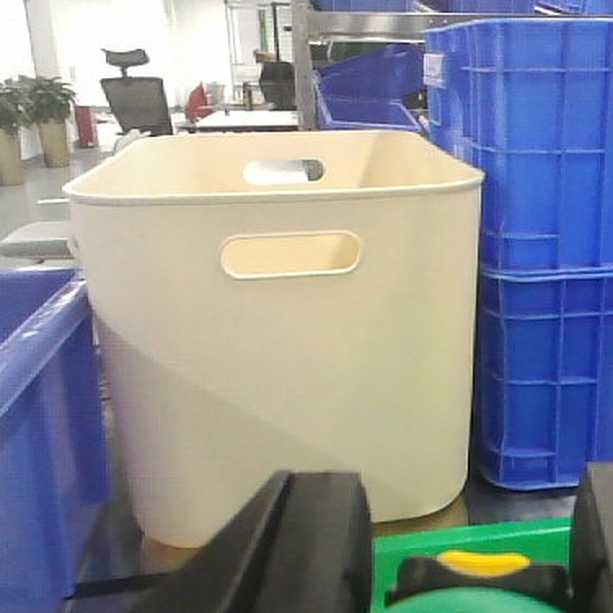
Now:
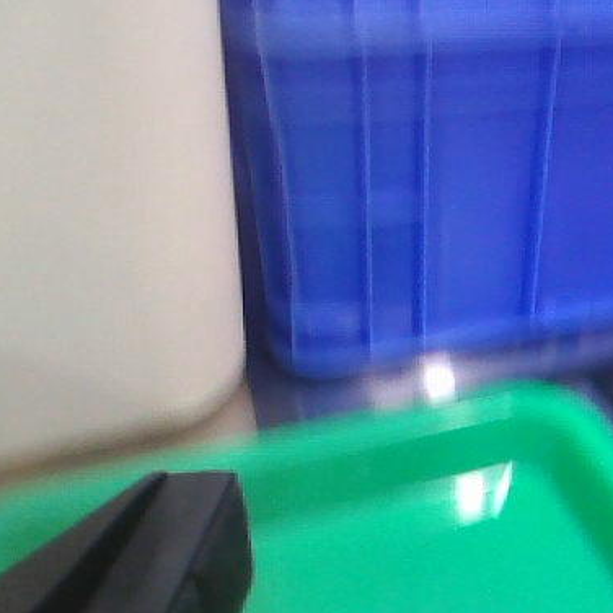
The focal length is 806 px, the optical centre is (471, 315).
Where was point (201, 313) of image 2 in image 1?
[446, 443]
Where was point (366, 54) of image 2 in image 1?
[563, 278]
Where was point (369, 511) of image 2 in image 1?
hidden
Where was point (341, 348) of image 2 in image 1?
[533, 478]
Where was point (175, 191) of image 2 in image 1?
[442, 361]
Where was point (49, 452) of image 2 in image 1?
hidden
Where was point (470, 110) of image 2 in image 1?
out of view
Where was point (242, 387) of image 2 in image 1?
[463, 501]
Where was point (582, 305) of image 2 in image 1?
out of view
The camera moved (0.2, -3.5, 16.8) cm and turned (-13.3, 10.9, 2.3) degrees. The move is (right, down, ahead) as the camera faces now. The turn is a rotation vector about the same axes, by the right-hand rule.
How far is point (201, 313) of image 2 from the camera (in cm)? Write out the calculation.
Same point in image 1: (446, 443)
Lens distortion: small
Without the rotation = (446, 443) rotated by (13.3, -10.9, -2.3) degrees = (292, 259)
Parallax in x = 292 - 201 = 91 px
Pixels from centre = 292 - 471 = -179 px
Depth = (focal length * move right - pixels from centre * move ahead) / parallax = (806 * 0.2 - (-179) * 16.8) / 91 = (161.2 - (-3007.2)) / 91 = 3168.4 / 91 = 34.8 cm
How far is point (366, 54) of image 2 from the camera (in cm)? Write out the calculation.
Same point in image 1: (563, 278)
Lens distortion: small
Without the rotation = (563, 278) rotated by (13.3, -10.9, -2.3) degrees = (404, 84)
Parallax in x = 404 - 366 = 38 px
Pixels from centre = 404 - 471 = -67 px
Depth = (focal length * move right - pixels from centre * move ahead) / parallax = (806 * 0.2 - (-67) * 16.8) / 38 = (161.2 - (-1125.6)) / 38 = 1286.8 / 38 = 33.9 cm
